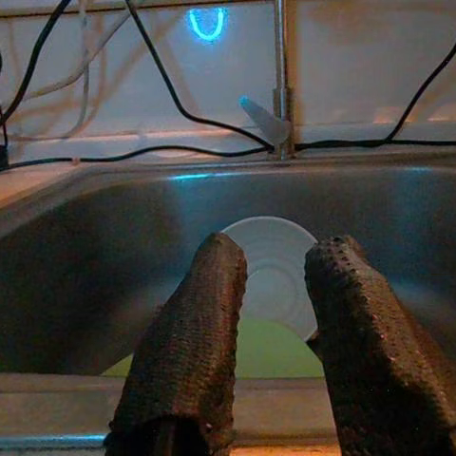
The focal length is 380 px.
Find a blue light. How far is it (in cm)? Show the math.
Pixel: (197, 24)
Opposite edges: (191, 26), (224, 24)
Apparent size = √((224 - 191)² + (26 - 24)²) = 33 px
True size ≈ 4.5 cm
Distance = focal length · true size / apparent size = 380 · 4.5 / 33 = 51.8 cm
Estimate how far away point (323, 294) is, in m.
0.088
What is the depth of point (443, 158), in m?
0.472
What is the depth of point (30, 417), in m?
0.118
